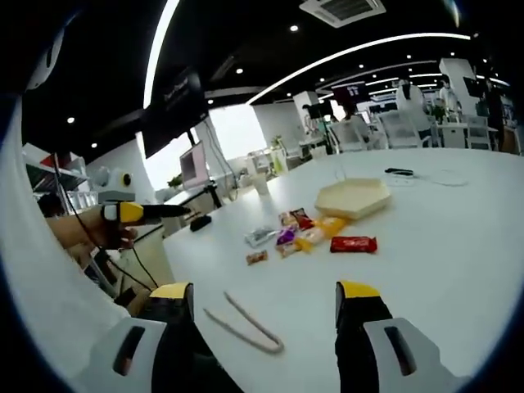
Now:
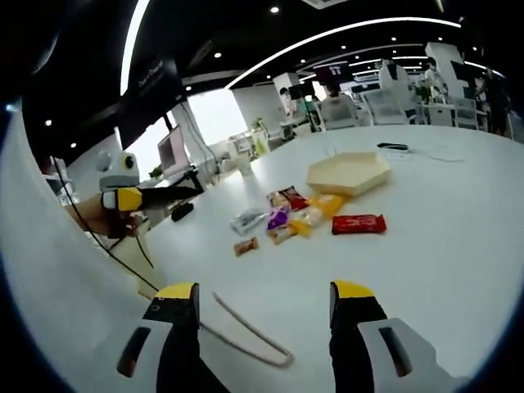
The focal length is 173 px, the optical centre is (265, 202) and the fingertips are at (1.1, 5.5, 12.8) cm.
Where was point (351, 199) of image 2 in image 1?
[352, 222]
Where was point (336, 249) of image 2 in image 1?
[332, 265]
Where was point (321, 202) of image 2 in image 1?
[324, 224]
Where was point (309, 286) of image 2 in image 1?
[309, 296]
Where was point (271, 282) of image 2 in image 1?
[275, 287]
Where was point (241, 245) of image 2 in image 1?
[252, 256]
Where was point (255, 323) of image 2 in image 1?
[256, 318]
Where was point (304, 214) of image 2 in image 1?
[308, 233]
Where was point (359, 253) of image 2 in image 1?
[350, 269]
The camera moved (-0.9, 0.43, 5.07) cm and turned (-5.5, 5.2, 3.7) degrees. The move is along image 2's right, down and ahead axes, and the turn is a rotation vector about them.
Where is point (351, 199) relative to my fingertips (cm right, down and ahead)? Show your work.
In image 1: (352, 222)
Lens distortion: too large to triangulate
Depth by eye ≈ 30.6 cm
Right of the camera ≈ 16.7 cm
Down from the camera ≈ -0.7 cm
Offset = (right, down, depth) − fingertips = (16.7, -0.7, 30.6) − (1.1, 5.5, 12.8) = (15.6, -6.2, 17.8) cm
Between the fingers? no
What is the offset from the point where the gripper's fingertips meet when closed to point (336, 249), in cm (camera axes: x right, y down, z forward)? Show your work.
In image 1: (332, 265)
Lens distortion: too large to triangulate
Depth by eye ≈ 22.1 cm
Right of the camera ≈ 9.8 cm
Down from the camera ≈ 6.5 cm
Offset = (right, down, depth) − fingertips = (9.8, 6.5, 22.1) − (1.1, 5.5, 12.8) = (8.7, 1.0, 9.3) cm
Between the fingers? no
